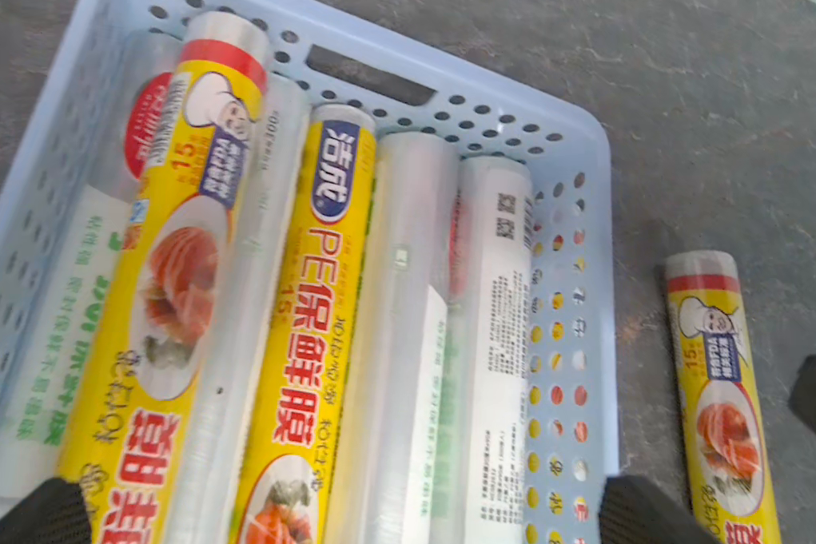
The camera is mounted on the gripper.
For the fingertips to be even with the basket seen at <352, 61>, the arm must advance 20 centimetres.
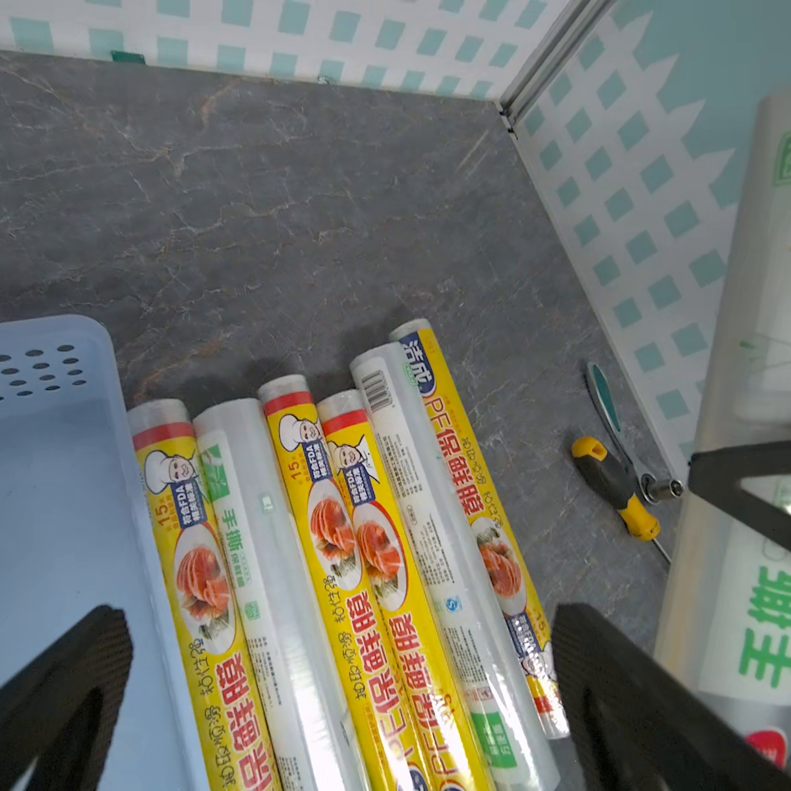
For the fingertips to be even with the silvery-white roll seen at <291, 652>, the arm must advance 10 centimetres.
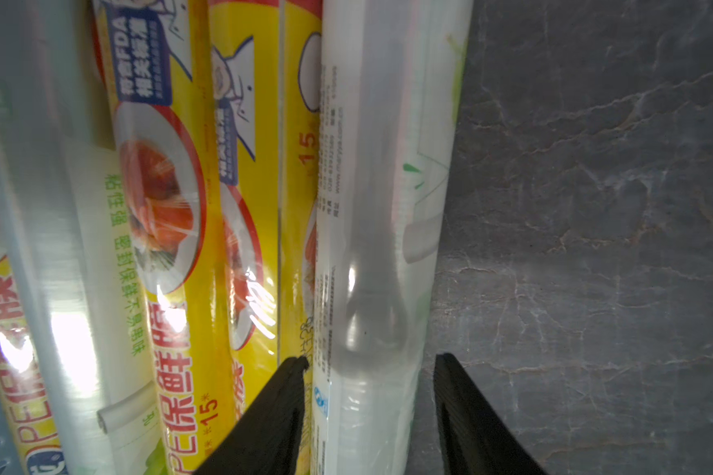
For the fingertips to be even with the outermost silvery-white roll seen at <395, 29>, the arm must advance 3 centimetres.
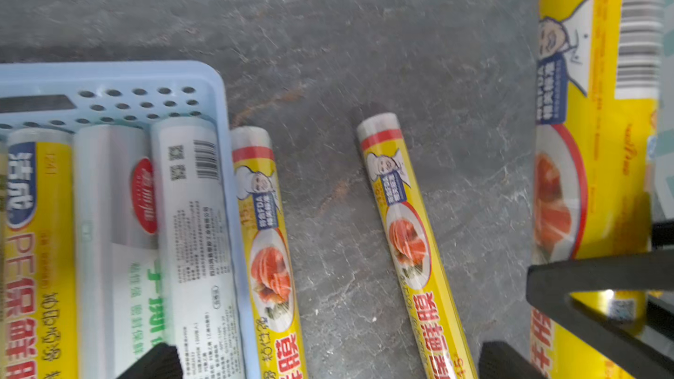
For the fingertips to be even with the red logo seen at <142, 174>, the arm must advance 14 centimetres.
